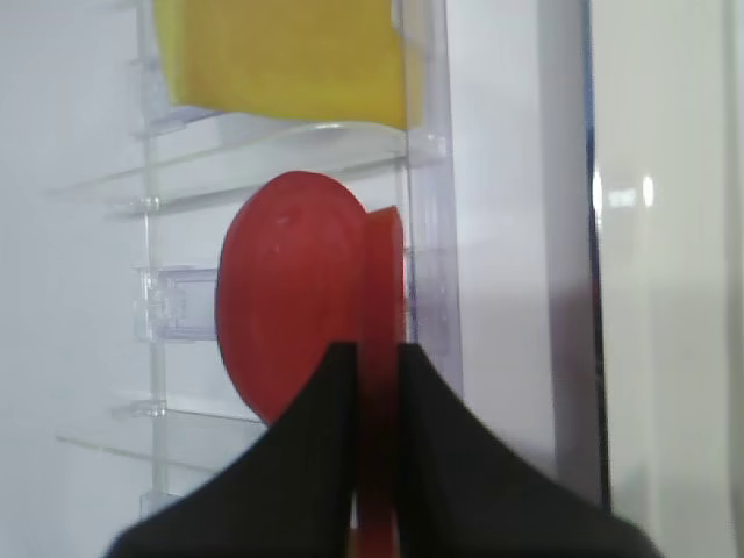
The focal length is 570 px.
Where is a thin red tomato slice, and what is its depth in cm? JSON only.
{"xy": [378, 250], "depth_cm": 10.8}
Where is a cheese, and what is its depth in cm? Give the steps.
Position in the image: (279, 52)
Endpoints: (161, 65), (419, 65)
Size in the image = 419 − 161 = 258 px
True size ≈ 8.5 cm
Depth = focal length × true size / size in the image = 570 × 8.5 / 258 = 18.8 cm
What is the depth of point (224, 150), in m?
0.275
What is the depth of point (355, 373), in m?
0.102
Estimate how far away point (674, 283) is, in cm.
16.7
